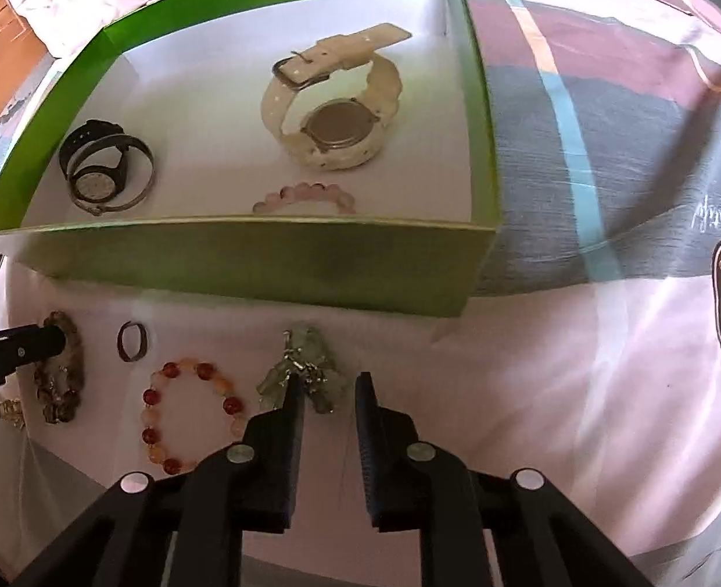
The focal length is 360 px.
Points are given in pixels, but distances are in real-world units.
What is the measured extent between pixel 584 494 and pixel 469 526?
0.332 ft

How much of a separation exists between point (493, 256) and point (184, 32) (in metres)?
0.279

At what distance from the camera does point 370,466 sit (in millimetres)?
76

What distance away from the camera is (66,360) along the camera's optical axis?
162mm

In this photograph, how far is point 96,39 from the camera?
0.179 metres

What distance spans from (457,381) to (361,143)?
0.114 meters

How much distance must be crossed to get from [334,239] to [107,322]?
6.22 inches

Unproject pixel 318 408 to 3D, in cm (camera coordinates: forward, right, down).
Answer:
(13.5, -1.6, 4.5)

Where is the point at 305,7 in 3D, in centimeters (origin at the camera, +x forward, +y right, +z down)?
(19.0, -3.3, -20.0)

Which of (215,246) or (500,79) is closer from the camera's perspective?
(215,246)

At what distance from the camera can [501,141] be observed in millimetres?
168

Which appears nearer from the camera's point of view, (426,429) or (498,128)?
(426,429)

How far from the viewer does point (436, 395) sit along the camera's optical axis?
133mm

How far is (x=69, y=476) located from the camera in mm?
138

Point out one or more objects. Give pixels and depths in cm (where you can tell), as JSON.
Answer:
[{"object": "metal bangle", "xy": [142, 171]}, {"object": "pink bead bracelet", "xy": [305, 198]}, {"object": "green box", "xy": [251, 259], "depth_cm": 10.9}, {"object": "dark ring", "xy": [133, 341]}, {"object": "black watch", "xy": [96, 164]}, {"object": "white watch", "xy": [337, 107], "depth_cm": 16.7}]

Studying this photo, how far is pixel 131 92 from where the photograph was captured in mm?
237

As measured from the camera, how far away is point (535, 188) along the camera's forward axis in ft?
0.514

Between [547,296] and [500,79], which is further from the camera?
[500,79]
